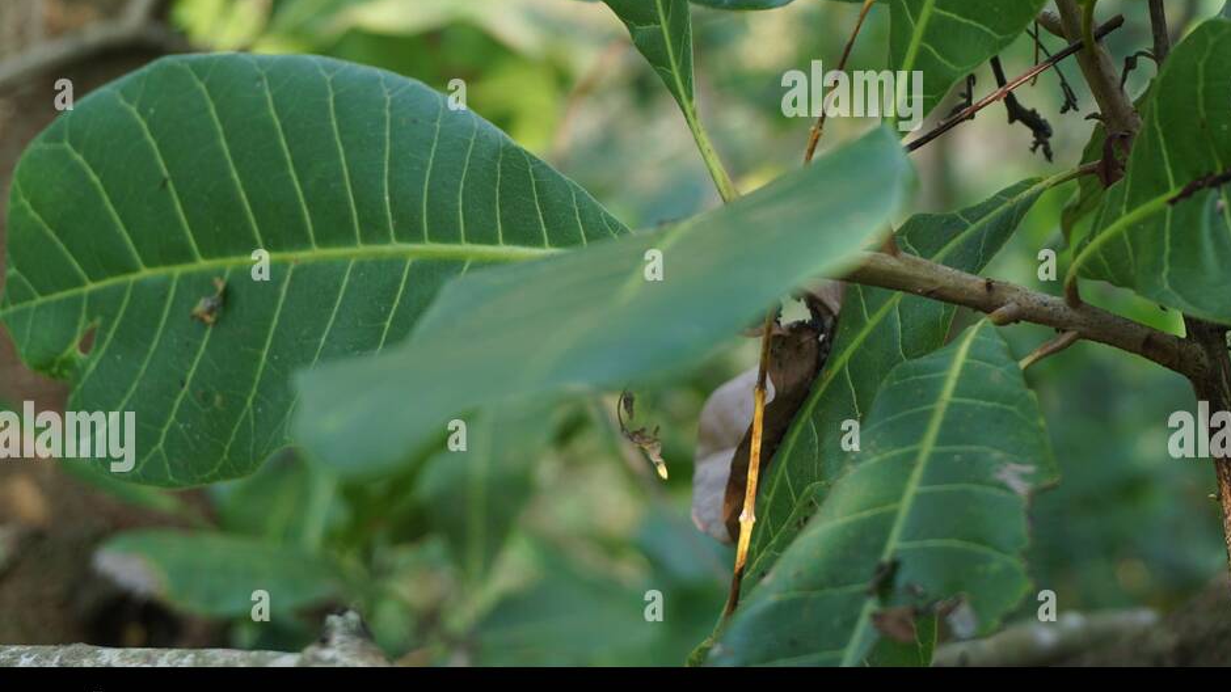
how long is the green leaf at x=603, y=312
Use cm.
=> about 13.5 centimetres
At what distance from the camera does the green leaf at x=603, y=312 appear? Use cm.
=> about 45.9 centimetres
